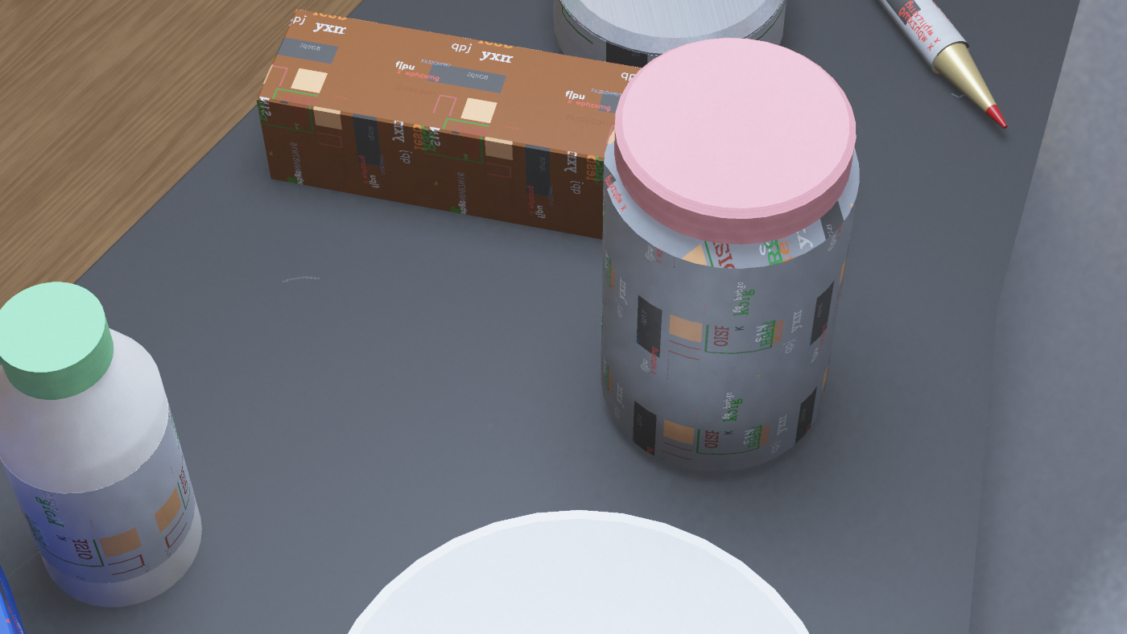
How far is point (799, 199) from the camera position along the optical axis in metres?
0.56

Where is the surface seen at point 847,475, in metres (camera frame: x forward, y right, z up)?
(0.660, 0.090, -0.050)

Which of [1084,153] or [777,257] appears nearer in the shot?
[1084,153]

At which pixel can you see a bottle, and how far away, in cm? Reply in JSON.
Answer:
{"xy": [92, 450], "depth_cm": 57.1}

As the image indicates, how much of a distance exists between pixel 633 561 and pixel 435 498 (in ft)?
0.23

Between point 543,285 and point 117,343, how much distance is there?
0.17m

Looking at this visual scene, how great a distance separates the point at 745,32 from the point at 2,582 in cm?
31.4

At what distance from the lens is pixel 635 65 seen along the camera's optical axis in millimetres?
734

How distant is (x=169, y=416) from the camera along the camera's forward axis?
59.8 cm

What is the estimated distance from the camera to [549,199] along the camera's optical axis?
70.6 centimetres

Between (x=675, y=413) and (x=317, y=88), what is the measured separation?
0.566ft

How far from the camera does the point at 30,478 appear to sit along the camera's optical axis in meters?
0.58

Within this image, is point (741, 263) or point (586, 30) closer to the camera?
point (741, 263)

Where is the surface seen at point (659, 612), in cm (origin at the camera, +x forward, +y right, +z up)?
(62.0, 2.9, -8.8)

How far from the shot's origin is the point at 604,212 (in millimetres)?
603

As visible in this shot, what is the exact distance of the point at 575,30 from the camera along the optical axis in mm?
742

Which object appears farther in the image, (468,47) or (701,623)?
(468,47)

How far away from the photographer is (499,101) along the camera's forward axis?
698 mm
